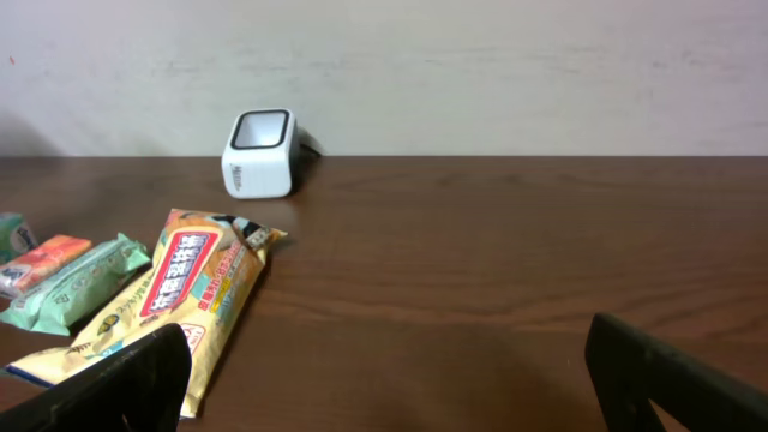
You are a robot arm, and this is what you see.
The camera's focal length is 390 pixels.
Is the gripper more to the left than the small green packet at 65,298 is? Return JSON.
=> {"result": false}
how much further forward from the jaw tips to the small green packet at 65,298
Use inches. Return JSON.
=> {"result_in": 7.4}
